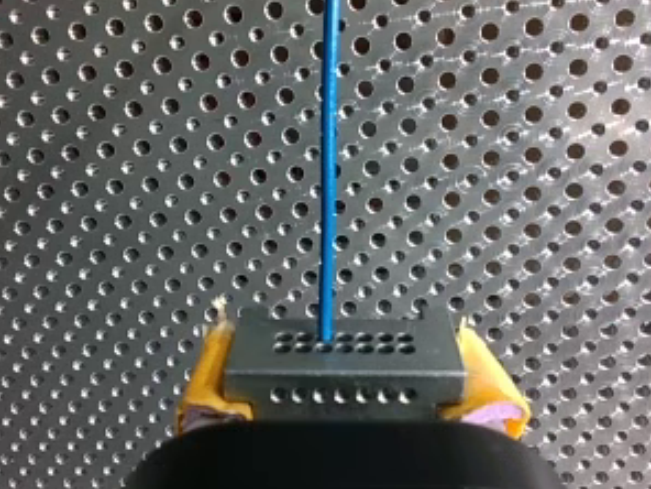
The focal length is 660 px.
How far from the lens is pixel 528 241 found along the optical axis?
1.132 feet

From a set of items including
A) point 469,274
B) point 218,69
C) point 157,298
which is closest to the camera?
point 218,69

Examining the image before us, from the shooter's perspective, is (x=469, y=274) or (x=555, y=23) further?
(x=469, y=274)

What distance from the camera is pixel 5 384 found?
422 mm

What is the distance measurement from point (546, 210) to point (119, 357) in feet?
0.856

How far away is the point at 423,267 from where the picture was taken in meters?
0.358

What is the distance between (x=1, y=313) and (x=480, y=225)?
287 millimetres

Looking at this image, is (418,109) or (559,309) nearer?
(418,109)

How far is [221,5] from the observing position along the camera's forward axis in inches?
12.63

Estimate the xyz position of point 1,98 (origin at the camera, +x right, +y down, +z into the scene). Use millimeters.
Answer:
(-170, -76, 352)

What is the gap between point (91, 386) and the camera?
41.3 centimetres

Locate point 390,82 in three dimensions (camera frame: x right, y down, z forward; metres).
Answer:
(0.032, -0.079, 0.324)

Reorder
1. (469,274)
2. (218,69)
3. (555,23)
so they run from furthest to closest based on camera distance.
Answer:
(469,274) > (218,69) > (555,23)

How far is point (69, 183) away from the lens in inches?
14.34

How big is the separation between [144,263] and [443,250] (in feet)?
0.550

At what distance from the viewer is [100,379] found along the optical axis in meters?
0.414

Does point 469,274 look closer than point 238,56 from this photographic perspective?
No

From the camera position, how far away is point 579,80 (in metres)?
0.314

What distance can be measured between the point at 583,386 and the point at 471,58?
19.3 cm

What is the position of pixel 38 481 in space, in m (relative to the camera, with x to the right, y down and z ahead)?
(-0.193, 0.159, 0.448)

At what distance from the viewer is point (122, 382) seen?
409 millimetres

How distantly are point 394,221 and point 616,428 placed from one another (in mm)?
178

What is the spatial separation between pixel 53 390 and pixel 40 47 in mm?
209
